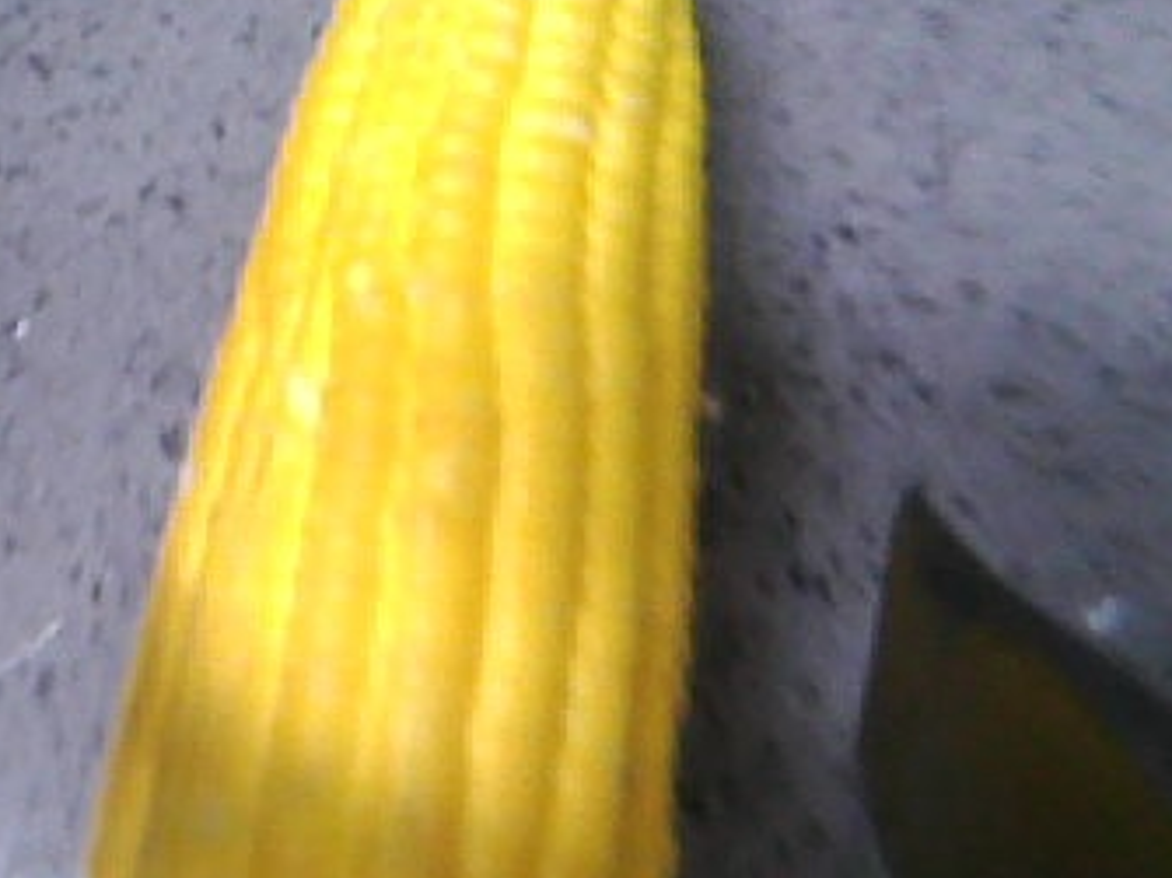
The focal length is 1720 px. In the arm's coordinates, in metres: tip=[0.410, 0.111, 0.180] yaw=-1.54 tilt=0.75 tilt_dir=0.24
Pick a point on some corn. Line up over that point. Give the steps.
Corn: pixel (453, 477)
Spot straight below the gripper: (448, 728)
Offset right in the picture ≈ 0.001 m
Offset up in the picture ≈ 0.021 m
Picture right, in the arm's axes = (cos(yaw), sin(yaw)) = (cos(-1.54), sin(-1.54)) = (0.031, -1.000)
Picture up, in the arm's axes = (-sin(yaw), cos(yaw)) = (1.000, 0.031)
Move = offset right × picture right + offset up × picture up = 0.001 × (0.031, -1.000) + 0.021 × (1.000, 0.031) = (0.021, 0.000) m
Target = tip + move = (0.410, 0.111) + (0.021, 0.000) = (0.431, 0.111) m
Distance to move = √(0.021² + 0.000²) = 0.021 m
Lined up before moving (within 0.02 m)? 0.021 ≥ 0.02, so no
